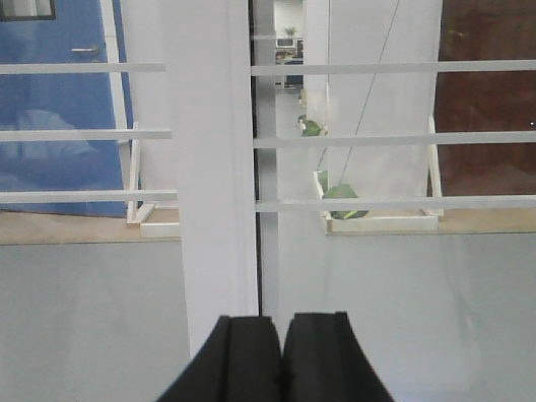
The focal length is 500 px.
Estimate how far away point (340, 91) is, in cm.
48.9
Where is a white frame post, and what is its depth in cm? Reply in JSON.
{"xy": [216, 183], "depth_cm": 50.4}
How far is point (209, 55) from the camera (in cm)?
46.7
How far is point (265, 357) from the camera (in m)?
0.095
